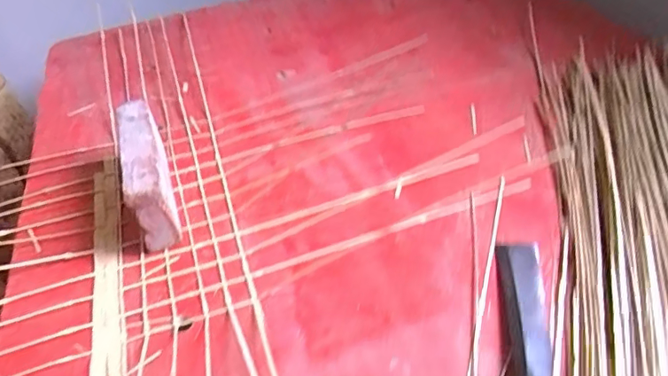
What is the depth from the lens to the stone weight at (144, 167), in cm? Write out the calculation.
Opposite edges: (129, 101), (160, 250)
Real size across the line of sight: about 22.3 cm
Size in the image = sqrt((160 - 129)^2 + (250 - 101)^2) = 152 px
Focal length: about 510 px
Distance = focal length * real size / size in the image = 510 * 22.3 / 152 = 74.8 cm
